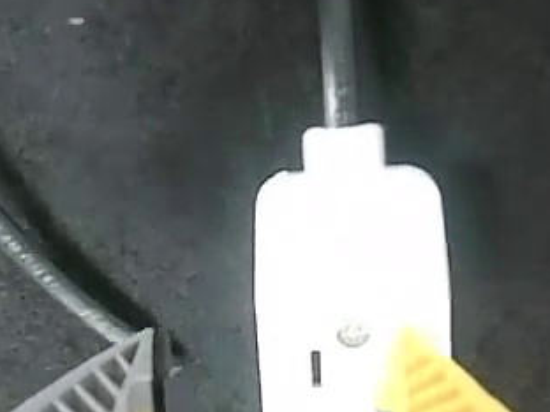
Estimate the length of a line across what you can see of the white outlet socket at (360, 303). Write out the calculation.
Actual size: about 3.0 cm
Endpoints: (254, 307), (450, 300)
Size in the image = sqrt((450 - 254)^2 + (307 - 300)^2) = 196 px
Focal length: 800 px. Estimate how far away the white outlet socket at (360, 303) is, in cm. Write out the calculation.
Depth = focal length * actual size / size in the image = 800 * 3.0 / 196 = 12.2 cm
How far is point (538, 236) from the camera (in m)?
0.13
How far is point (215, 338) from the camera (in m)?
0.15
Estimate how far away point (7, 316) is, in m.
0.16
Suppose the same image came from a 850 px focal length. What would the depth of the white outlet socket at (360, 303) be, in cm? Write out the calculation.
Depth = focal length * actual size / size in the image = 850 * 3.0 / 196 = 13.0 cm
